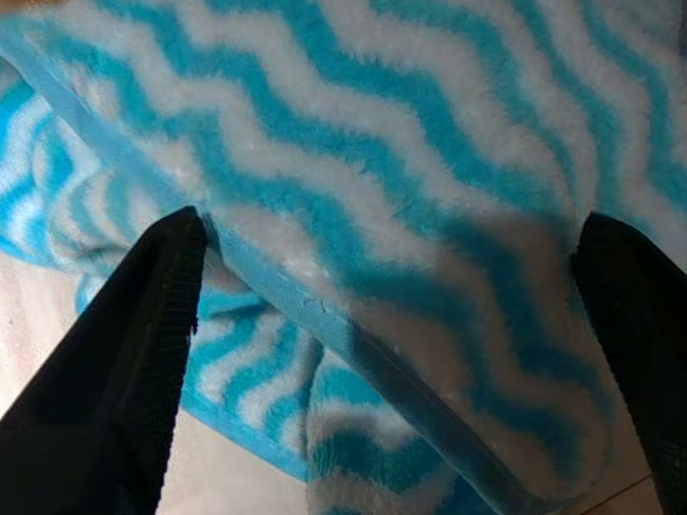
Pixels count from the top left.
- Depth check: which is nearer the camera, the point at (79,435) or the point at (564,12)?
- The point at (79,435)
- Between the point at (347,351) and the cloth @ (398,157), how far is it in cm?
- 3.9 cm
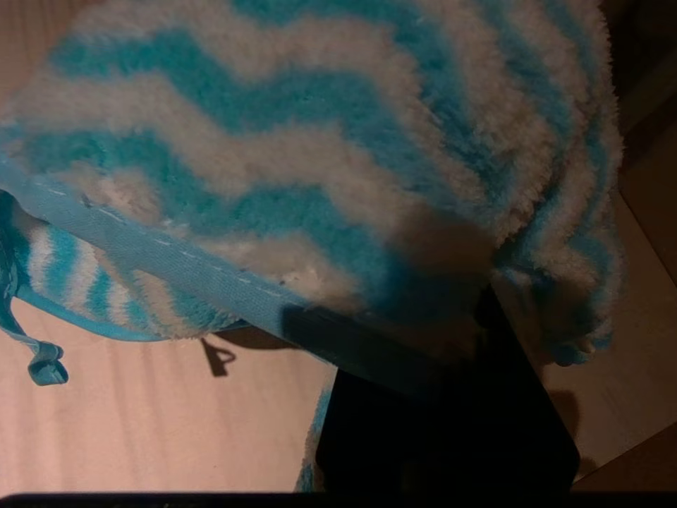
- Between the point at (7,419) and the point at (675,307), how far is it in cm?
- 43.3 cm
